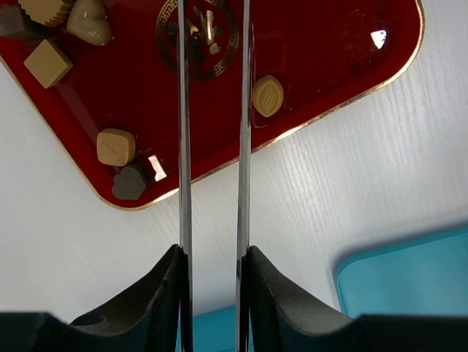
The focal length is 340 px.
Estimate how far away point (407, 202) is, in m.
0.253
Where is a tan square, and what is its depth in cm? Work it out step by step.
Position in the image: (48, 63)
Edge pixels: (34, 77), (61, 50)
Size in the image = √((61 - 34)² + (77 - 50)²) = 38 px
True size ≈ 2.6 cm
Depth = focal length · true size / size in the image = 340 · 2.6 / 38 = 23.3 cm
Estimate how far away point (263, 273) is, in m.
0.113
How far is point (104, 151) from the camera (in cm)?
25.0
